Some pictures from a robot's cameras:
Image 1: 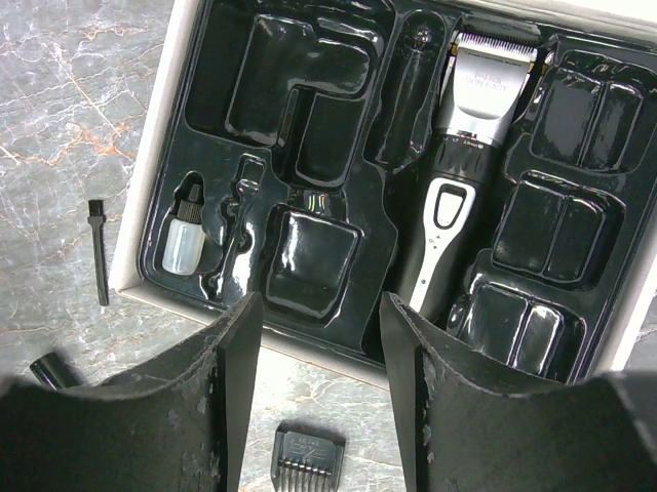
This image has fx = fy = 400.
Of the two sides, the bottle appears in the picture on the left.
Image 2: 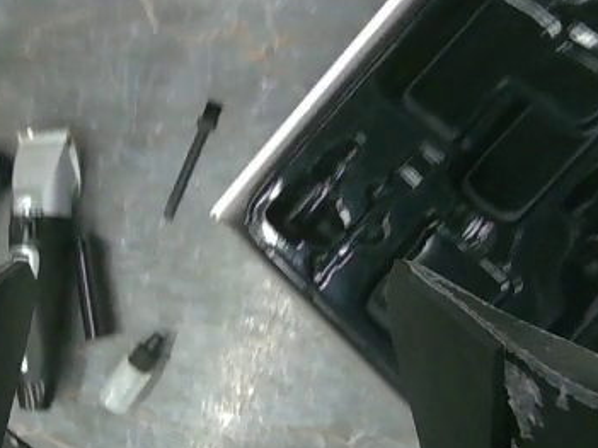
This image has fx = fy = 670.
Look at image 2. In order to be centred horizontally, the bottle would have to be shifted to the right.
